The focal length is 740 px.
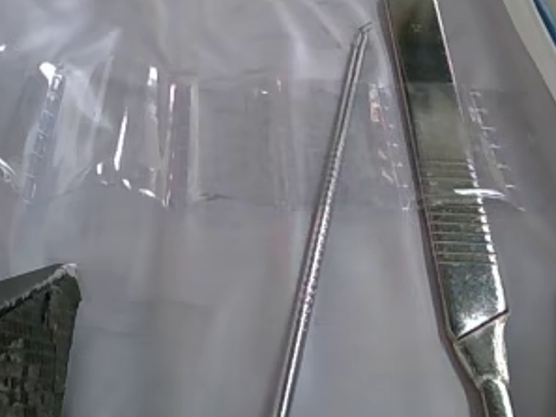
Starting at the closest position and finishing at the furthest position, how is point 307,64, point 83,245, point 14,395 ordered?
1. point 14,395
2. point 83,245
3. point 307,64

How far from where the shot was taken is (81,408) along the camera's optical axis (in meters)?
0.091

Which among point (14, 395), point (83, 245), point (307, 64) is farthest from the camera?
point (307, 64)

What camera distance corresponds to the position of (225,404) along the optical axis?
0.092 metres

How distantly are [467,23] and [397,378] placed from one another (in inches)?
3.33

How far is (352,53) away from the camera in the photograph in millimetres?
143

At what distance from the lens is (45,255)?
0.107 metres

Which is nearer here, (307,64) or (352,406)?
(352,406)

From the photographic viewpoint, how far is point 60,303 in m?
0.091

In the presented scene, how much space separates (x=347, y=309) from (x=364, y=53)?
6.1 centimetres

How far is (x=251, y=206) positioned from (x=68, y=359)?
0.121 feet

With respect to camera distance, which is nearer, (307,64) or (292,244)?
(292,244)

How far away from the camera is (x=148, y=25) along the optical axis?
149 mm

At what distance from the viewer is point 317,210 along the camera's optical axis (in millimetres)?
114

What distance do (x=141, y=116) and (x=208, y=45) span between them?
25 millimetres

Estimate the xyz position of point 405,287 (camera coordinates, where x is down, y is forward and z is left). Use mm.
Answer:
(11, 104, -18)

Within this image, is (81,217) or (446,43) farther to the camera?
(446,43)

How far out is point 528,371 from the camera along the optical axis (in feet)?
0.312

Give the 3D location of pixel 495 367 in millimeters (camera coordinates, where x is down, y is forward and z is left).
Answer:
(20, 95, -28)

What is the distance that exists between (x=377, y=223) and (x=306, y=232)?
11 mm

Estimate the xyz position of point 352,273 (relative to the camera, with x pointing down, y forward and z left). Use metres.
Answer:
(0.009, 0.106, -0.011)

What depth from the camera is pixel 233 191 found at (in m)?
0.117
